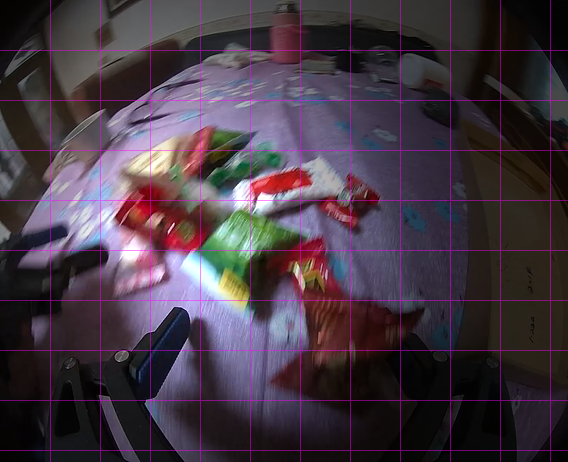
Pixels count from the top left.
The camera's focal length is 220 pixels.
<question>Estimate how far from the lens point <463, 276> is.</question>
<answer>About 0.117 metres from the camera.</answer>
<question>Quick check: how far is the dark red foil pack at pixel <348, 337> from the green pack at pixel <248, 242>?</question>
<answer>About 0.066 metres apart.</answer>
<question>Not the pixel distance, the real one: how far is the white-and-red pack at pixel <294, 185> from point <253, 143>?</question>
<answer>I get 0.089 metres.</answer>
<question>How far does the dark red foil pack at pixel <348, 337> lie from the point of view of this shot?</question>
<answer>Looks like 0.077 metres.</answer>
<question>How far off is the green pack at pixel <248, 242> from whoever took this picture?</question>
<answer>Maybe 0.110 metres.</answer>
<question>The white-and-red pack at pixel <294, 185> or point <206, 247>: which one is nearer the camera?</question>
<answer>Going with point <206, 247>.</answer>
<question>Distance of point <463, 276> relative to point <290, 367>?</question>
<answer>Just about 0.137 metres.</answer>
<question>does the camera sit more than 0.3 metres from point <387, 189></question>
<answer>Nope</answer>
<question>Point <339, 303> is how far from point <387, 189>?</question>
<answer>About 0.118 metres apart.</answer>
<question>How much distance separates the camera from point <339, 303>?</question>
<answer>Roughly 0.089 metres from the viewpoint.</answer>
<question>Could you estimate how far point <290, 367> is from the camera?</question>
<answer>Roughly 0.101 metres.</answer>
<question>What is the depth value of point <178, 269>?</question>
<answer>Looks like 0.134 metres.</answer>
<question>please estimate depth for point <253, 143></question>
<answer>That's 0.200 metres.</answer>
